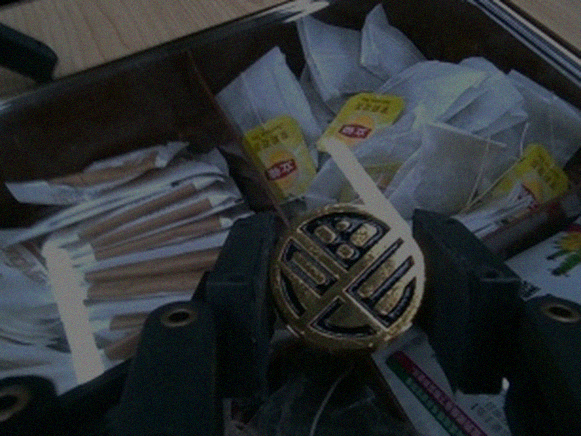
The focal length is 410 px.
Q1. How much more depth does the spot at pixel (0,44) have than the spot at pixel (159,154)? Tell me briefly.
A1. by 6.6 cm

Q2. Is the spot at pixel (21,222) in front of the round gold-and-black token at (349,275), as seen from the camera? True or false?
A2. false

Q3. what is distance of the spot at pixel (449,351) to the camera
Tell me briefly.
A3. I'd say 7.6 cm.

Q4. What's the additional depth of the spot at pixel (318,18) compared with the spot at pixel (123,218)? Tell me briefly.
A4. Around 3.1 cm, I think.

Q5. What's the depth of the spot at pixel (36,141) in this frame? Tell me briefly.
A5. It's roughly 16.5 cm from the lens.

